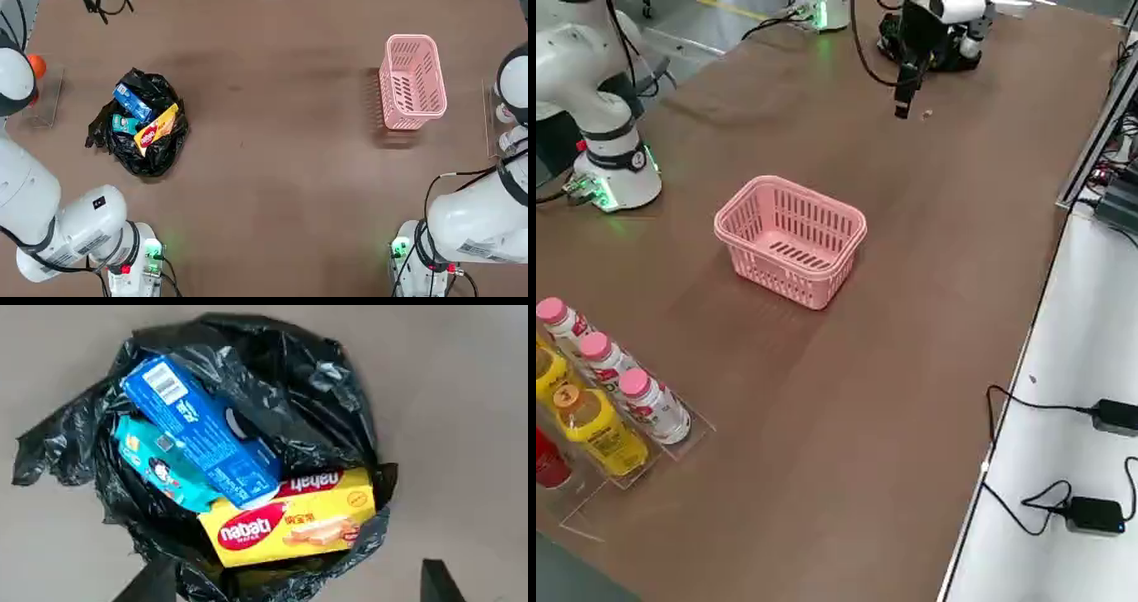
<question>how far is the packets at (290, 519) off the gripper centerline, left or right in millimeters?</question>
<answer>35 to the left</answer>
<question>find the forward offset of the packets at (290, 519) from the fingertips along the tool axis
[millimeters] Number only.</question>
<answer>319</answer>
<question>What is the depth value of the yellow snack packet at (311, 527) in millimeters? Number only.</question>
<answer>489</answer>
